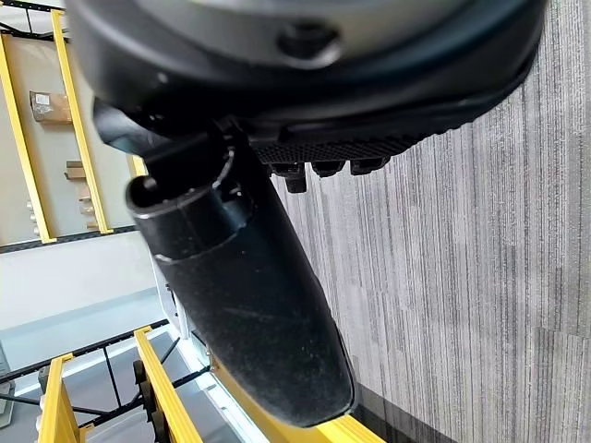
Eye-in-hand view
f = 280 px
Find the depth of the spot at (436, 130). about 2.6 in
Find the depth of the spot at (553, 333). about 21.4 in
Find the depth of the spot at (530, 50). about 2.0 in
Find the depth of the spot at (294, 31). about 1.8 in
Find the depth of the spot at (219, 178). about 2.7 in
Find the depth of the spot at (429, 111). about 2.3 in
